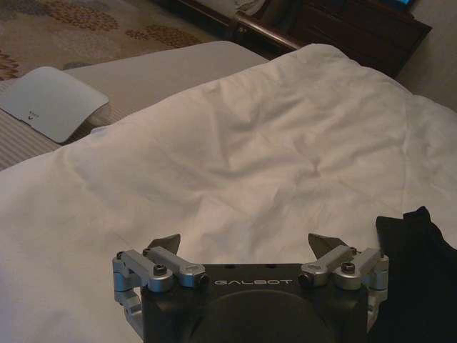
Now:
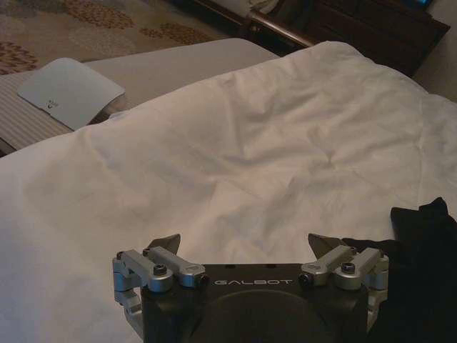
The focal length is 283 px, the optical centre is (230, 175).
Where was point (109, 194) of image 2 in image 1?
[90, 218]
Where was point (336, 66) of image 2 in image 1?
[322, 70]
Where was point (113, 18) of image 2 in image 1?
[98, 19]
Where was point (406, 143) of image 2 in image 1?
[391, 147]
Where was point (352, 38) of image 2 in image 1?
[337, 40]
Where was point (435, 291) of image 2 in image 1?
[419, 301]
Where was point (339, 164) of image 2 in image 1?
[325, 172]
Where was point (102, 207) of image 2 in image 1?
[82, 232]
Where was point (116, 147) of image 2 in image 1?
[96, 167]
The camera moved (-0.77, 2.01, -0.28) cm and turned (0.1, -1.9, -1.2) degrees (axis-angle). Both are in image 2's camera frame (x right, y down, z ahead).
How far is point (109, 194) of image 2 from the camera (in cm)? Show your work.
Same point in image 1: (90, 218)
Lens distortion: small
Corrected for the turn = (90, 218) rotated by (-0.1, 1.9, 1.2) degrees = (101, 215)
Parallax in y = 215 - 194 = 21 px
Pixels from centre = 215 - 175 = 40 px
Depth = (focal length × move down - pixels from centre × move ahead) / parallax = (283 × 2.01 - 40 × (-0.28)) / 21 = (568.83 - (-11.2)) / 21 = 580.03 / 21 = 27.6 cm
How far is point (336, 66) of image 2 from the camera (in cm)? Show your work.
Same point in image 1: (322, 70)
Lens distortion: small
Corrected for the turn = (322, 70) rotated by (-0.1, 1.9, 1.2) degrees = (335, 71)
Parallax in y = 71 - 66 = 5 px, too small to triangulate
Depth ≈ 109.7 cm
